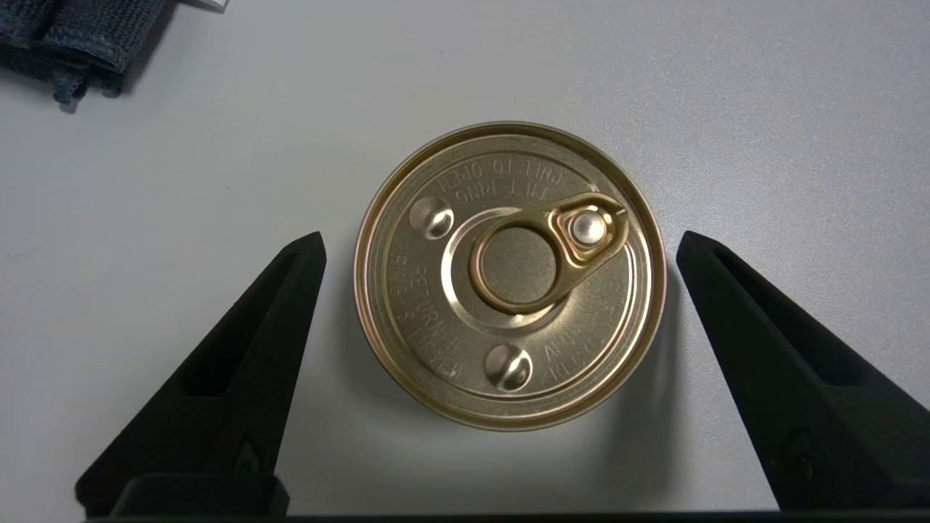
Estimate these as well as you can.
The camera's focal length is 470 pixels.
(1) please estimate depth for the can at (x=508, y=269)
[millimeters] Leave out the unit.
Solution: 104
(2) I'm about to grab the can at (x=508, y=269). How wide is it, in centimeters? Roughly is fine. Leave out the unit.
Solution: 7
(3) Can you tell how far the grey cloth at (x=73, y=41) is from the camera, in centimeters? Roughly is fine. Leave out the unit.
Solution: 14
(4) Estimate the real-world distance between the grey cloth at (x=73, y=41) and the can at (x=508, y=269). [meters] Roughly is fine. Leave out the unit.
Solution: 0.15
